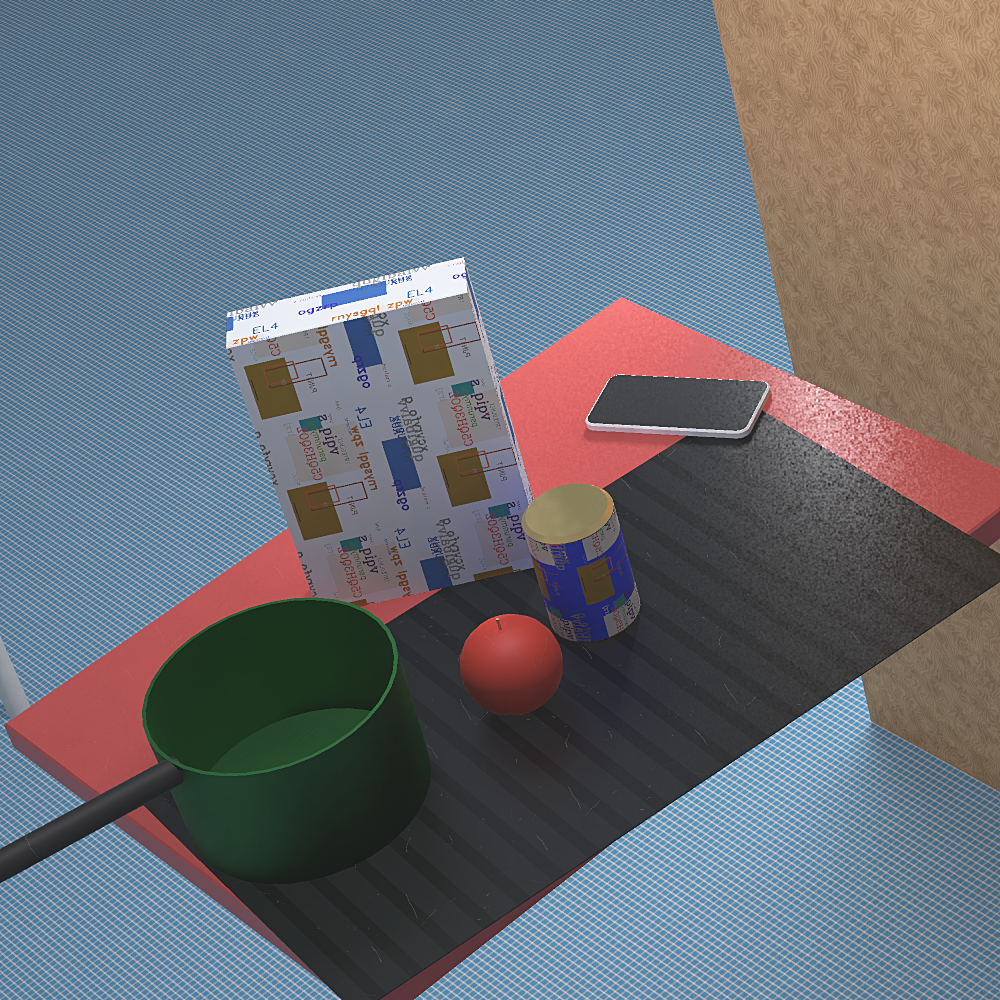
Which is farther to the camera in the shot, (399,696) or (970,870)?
(970,870)

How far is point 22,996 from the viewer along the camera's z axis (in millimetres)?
3359

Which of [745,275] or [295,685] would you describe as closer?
[295,685]

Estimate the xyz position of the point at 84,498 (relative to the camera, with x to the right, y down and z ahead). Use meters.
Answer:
(-0.531, -0.002, 4.065)

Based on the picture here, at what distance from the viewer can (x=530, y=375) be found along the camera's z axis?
9.331 feet

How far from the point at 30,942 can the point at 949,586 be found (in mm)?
1338

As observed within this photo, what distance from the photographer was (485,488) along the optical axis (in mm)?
2569

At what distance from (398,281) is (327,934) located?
0.517 metres

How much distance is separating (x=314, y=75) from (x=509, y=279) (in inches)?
28.92

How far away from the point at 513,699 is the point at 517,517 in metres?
0.204

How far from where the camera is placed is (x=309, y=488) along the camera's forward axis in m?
2.559

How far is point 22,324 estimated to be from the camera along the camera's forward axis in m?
4.440

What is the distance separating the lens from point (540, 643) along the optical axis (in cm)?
244.2

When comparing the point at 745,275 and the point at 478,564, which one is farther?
the point at 745,275

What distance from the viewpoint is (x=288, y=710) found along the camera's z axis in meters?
2.532

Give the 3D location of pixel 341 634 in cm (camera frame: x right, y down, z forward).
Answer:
(-12.3, 10.5, 247.6)

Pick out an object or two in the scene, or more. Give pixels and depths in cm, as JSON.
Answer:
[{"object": "phone", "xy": [678, 406], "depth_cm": 273.8}, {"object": "pot", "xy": [264, 719], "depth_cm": 253.0}]

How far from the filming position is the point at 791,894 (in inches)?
126.46
